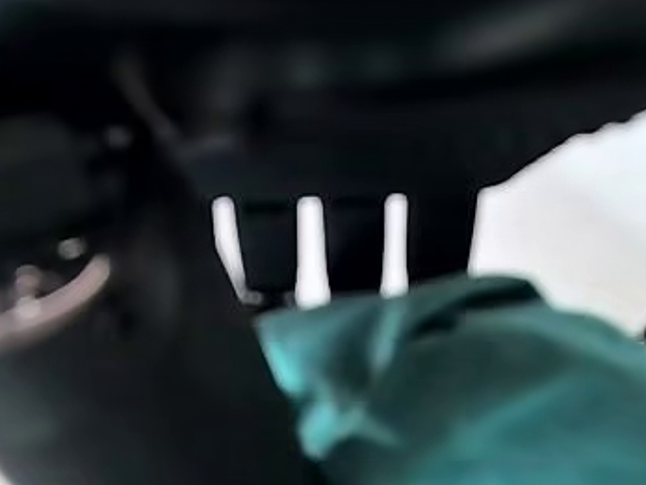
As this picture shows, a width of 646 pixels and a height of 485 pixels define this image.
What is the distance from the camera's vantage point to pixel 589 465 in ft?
0.28

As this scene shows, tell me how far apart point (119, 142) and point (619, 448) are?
8.6cm

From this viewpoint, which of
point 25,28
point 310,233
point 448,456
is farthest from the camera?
point 310,233

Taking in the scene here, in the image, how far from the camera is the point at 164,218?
0.06 m

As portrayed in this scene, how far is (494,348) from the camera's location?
0.315 feet

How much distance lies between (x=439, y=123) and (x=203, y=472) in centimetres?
5.1

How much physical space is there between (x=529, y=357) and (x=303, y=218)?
2.49 inches

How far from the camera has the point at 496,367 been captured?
0.09 meters

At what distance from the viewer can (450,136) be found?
70 millimetres

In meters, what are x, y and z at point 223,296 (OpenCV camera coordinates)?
(-0.012, 0.007, 0.068)

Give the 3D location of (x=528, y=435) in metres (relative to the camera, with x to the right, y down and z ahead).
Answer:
(0.034, 0.032, 0.088)

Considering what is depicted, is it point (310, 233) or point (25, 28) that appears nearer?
point (25, 28)

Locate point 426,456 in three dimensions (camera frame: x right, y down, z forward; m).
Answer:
(0.017, 0.035, 0.086)

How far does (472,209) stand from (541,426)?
51 millimetres

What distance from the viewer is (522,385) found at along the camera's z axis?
0.09 meters

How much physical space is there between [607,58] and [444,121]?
0.02 m

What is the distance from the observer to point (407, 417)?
0.09 metres

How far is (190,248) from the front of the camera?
64mm

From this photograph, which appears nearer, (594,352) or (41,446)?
(41,446)

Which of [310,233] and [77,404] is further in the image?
[310,233]

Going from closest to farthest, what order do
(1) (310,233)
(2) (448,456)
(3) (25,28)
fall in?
1. (3) (25,28)
2. (2) (448,456)
3. (1) (310,233)

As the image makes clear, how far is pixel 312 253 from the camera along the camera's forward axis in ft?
0.46
